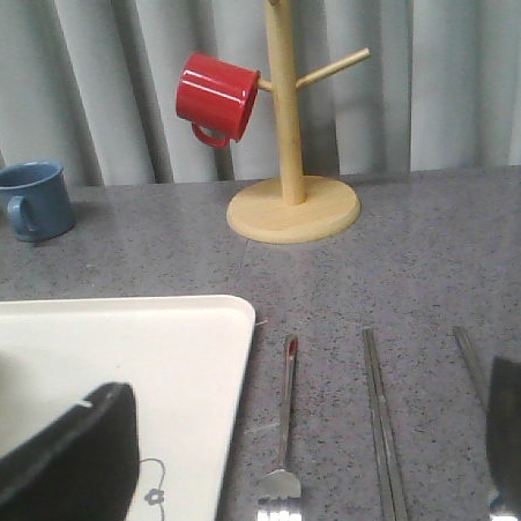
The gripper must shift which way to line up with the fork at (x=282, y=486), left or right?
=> Looks like left.
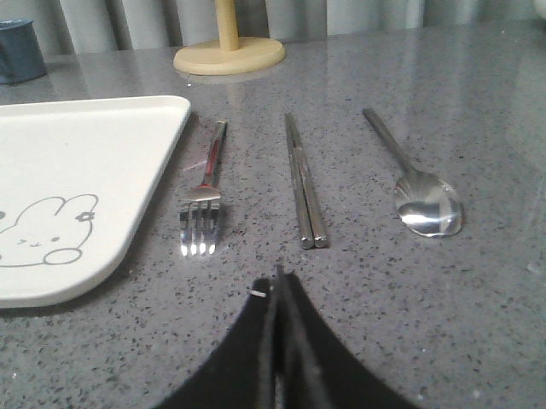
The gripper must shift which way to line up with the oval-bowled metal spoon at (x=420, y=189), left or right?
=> Looks like right.
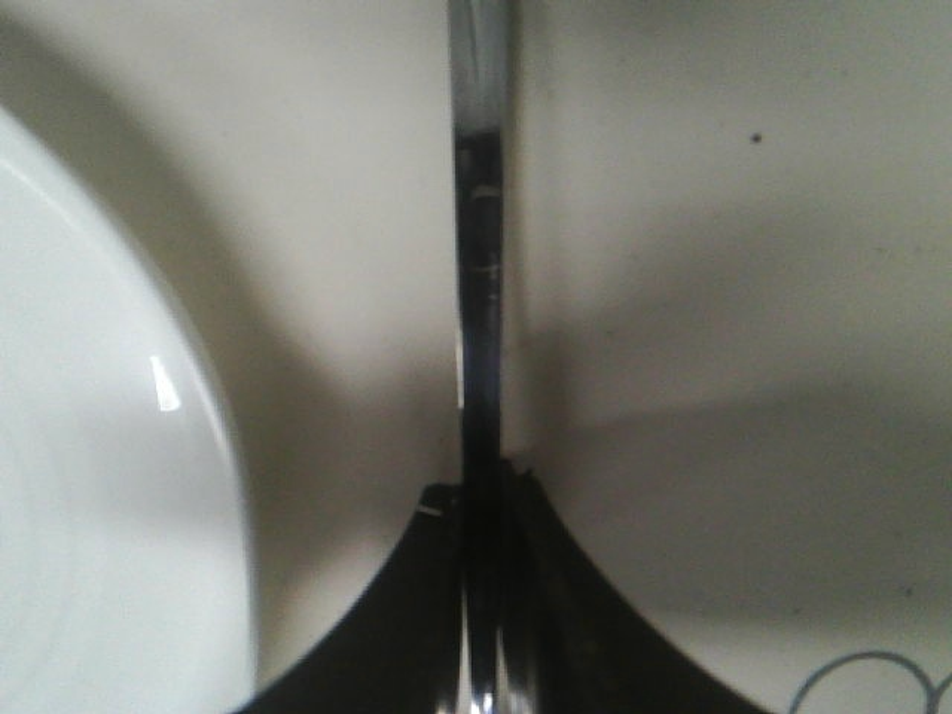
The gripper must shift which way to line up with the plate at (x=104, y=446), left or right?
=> Looks like left.
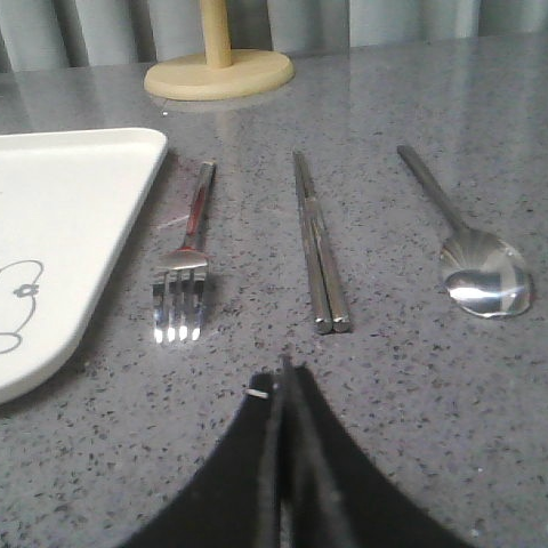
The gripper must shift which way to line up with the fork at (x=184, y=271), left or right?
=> Looks like left.
